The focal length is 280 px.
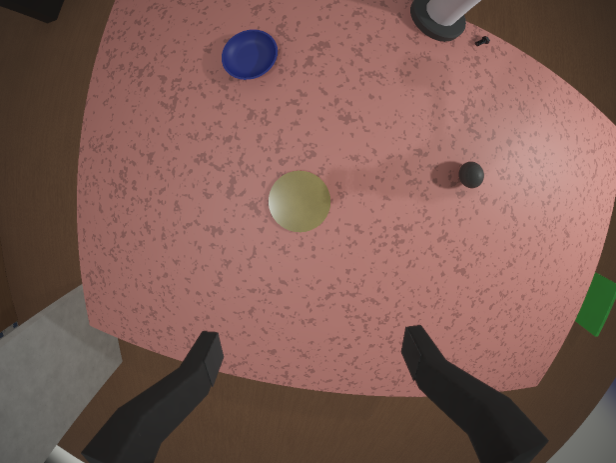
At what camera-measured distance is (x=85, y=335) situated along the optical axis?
105.9 centimetres

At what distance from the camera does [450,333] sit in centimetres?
44.2

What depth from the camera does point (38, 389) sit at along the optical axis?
0.656 metres

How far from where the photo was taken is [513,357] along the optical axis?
464mm

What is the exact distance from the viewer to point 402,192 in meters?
0.382

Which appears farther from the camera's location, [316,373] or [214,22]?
[316,373]

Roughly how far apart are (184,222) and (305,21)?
353 millimetres

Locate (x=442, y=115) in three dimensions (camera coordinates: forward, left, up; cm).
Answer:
(35.2, -19.9, 17.1)

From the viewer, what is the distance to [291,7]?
0.315 meters

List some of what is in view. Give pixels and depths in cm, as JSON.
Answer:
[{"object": "bolt", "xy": [483, 41], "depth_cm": 30.7}, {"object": "bowl", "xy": [250, 54], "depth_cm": 33.2}, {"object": "ball", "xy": [471, 174], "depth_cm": 33.7}, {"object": "coaster", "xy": [300, 201], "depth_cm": 38.4}]

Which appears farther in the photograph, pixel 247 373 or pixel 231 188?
pixel 247 373

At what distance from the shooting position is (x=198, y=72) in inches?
13.44

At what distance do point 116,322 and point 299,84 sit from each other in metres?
0.554

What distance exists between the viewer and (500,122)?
1.146 ft

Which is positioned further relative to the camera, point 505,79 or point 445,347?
point 445,347

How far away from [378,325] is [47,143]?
1.945m

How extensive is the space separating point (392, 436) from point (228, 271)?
1977 mm

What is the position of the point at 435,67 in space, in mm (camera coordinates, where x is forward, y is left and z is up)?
(334, -191, 245)
